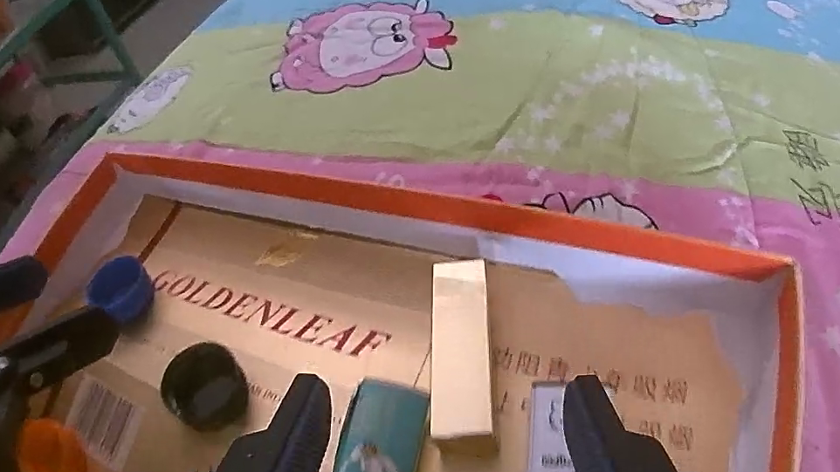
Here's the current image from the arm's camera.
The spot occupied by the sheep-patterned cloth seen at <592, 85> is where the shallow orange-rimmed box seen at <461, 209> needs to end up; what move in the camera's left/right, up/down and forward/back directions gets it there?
Right 6.6 cm; up 6.7 cm; forward 7.4 cm.
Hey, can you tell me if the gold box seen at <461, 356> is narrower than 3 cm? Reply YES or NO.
YES.
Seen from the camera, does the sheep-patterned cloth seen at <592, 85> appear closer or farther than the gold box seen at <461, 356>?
Farther.
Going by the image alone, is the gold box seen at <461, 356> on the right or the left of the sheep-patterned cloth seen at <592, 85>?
Left.
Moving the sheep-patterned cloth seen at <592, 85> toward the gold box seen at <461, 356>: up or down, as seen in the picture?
Down.
